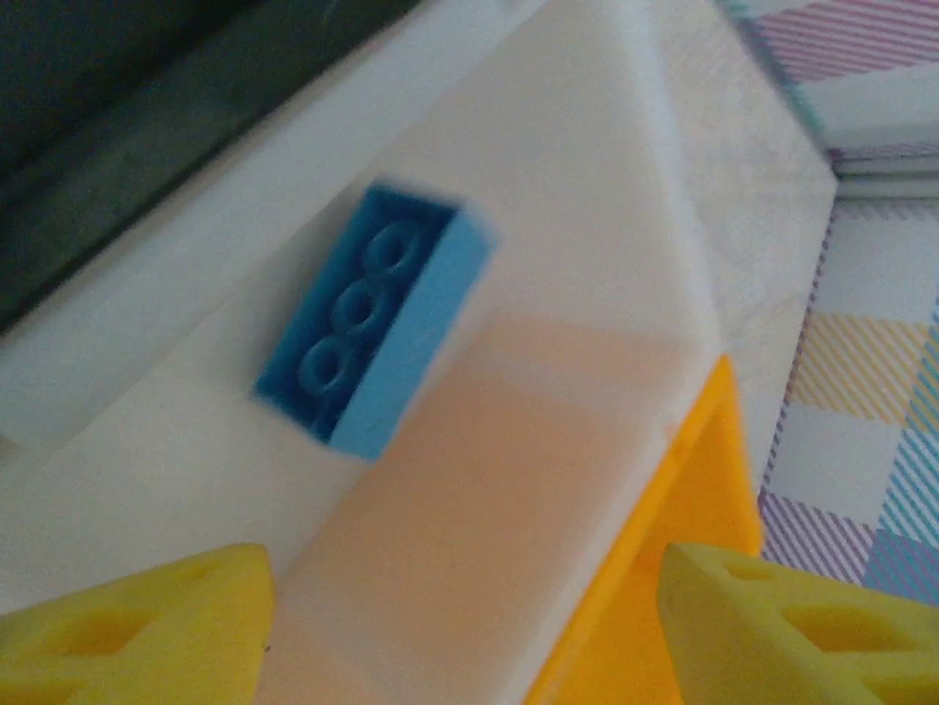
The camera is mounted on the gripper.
Tell me the along-axis distance from the gripper's tips to the blue brick @ (373, 335).
1) 5.5 cm
2) 8.1 cm
1) 5.5 cm
Determine the vertical component, in the gripper camera image, of the blue brick @ (373, 335)'s offset from the gripper's pointing line. Report lengths in centimeters.
up by 1.7 cm
For alignment with the blue brick @ (373, 335), what lateral step should the arm take?
1) left by 2.1 cm
2) right by 2.1 cm
1) left by 2.1 cm
